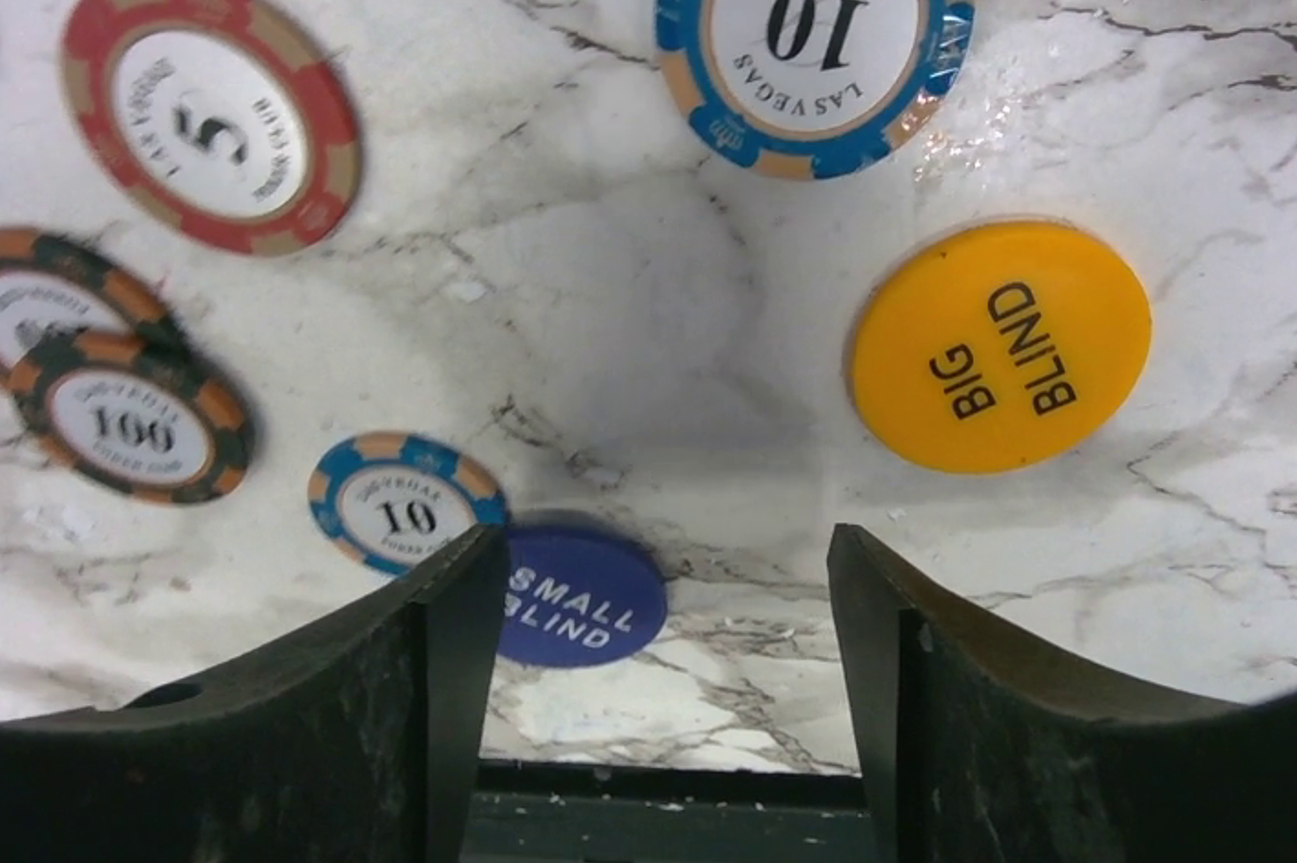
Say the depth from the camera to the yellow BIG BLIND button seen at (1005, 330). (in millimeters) 129 mm from the camera.
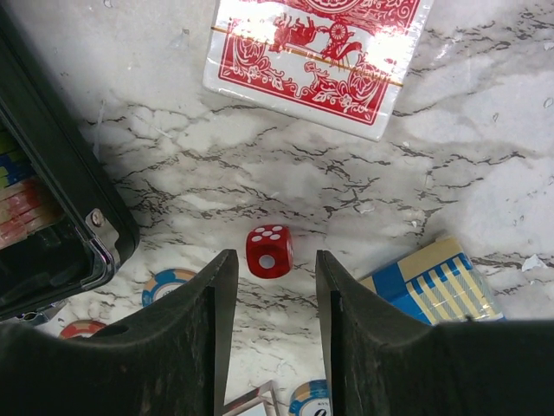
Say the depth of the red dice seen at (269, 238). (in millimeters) 155 mm from the camera.
